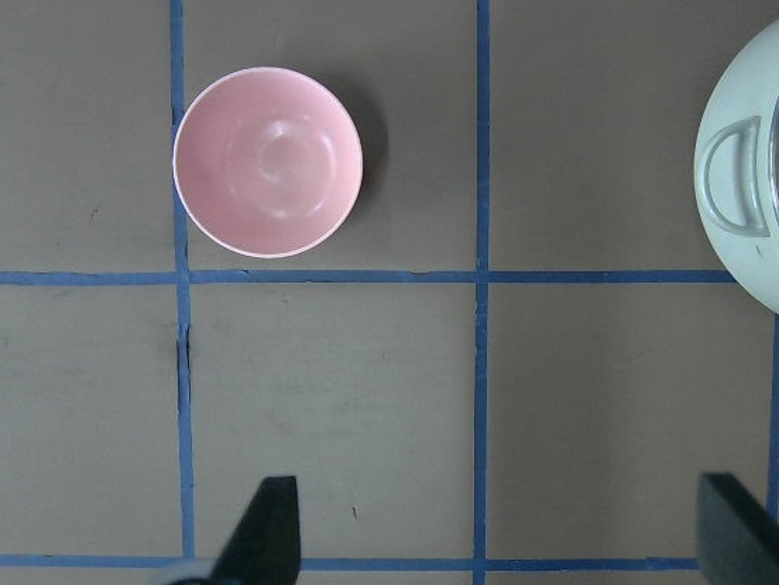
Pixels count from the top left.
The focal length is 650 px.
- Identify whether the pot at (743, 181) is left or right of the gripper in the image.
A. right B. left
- A
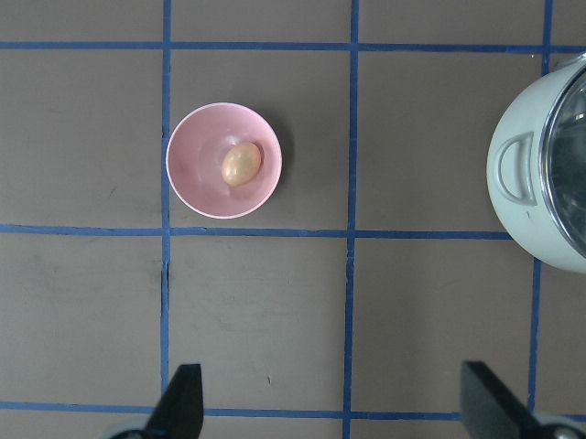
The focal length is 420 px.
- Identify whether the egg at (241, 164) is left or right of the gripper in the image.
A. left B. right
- A
